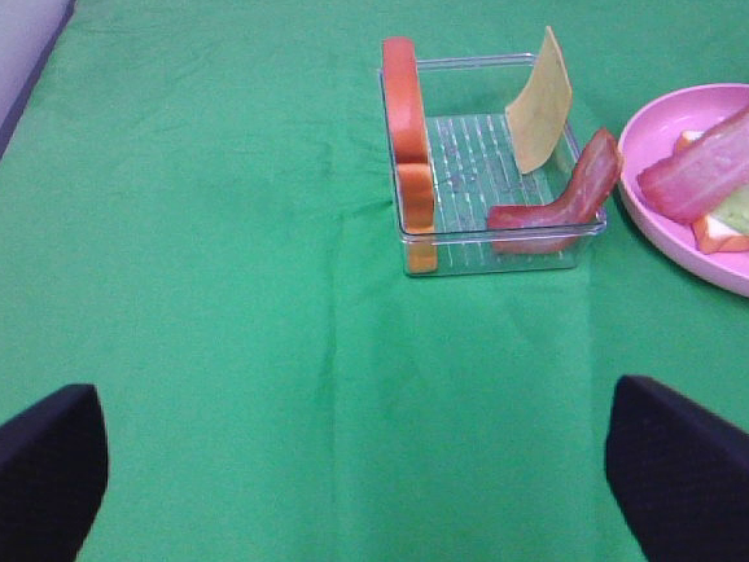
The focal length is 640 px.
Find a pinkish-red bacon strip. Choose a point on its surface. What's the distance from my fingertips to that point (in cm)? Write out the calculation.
Where the fingertips would meet: pixel (354, 424), depth ≈ 12.1 cm
Pinkish-red bacon strip: pixel (684, 187), depth ≈ 45.7 cm
Ahead = object depth − fingertip depth = 45.7 − 12.1 = 33.6 cm
Right of the fingertips ≈ 23.3 cm
Down from the fingertips ≈ -8.1 cm
Distance = √(ahead² + right² + down²) = √(33.6² + 23.3² + (-8.1)²) = 41.7 cm
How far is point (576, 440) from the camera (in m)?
0.367
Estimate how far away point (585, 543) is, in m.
0.332
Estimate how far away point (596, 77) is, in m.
0.581
